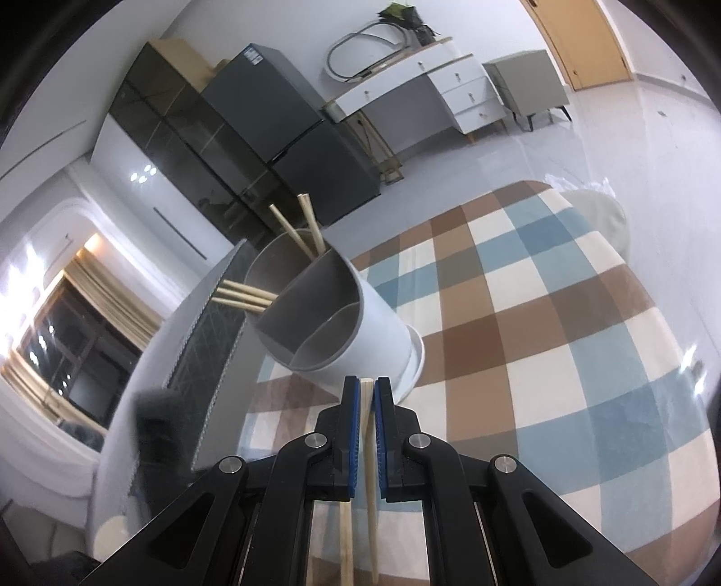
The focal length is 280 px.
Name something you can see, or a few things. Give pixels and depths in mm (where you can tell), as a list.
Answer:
- chopstick (368, 451): 124 mm
- bench (149, 361)
- holder (383, 334): 238 mm

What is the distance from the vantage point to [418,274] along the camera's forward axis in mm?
391

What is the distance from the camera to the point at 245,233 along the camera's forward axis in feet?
6.940

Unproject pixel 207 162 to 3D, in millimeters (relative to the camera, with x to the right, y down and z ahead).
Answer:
(-1209, -1140, 1624)

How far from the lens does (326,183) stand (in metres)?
1.689

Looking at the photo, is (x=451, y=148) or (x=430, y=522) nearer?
(x=430, y=522)

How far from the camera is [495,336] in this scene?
10.07 inches

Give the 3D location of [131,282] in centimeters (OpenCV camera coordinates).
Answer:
(-344.3, -44.9, 294.6)

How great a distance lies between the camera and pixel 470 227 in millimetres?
386

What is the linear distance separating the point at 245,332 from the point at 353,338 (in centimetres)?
87.7

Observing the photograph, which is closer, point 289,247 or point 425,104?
point 289,247

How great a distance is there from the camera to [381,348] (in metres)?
0.237

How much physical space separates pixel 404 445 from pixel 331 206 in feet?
6.314

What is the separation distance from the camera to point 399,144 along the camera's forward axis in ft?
6.349

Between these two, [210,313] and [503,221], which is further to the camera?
[210,313]

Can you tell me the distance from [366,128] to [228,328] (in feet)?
5.704

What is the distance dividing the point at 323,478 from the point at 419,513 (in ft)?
0.589

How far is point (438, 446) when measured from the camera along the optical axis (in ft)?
0.244
